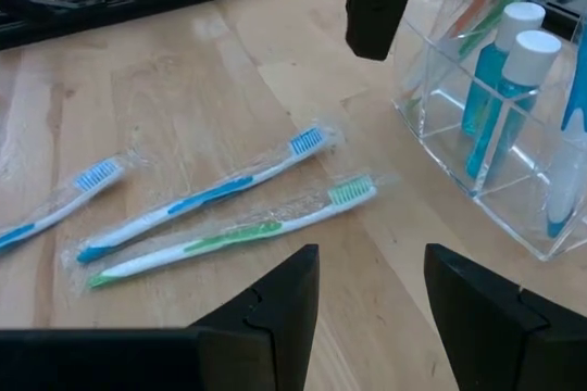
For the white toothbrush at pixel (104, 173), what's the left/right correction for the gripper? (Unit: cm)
left: 18.1 cm
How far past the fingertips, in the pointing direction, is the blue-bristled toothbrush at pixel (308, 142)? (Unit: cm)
16.5 cm
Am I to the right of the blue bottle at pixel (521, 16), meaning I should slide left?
no
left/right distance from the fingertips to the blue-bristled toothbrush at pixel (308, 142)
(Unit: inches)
left: 1.3 in
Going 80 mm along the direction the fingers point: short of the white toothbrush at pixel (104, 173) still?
yes
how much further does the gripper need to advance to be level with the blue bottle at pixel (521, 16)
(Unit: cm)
12.2 cm
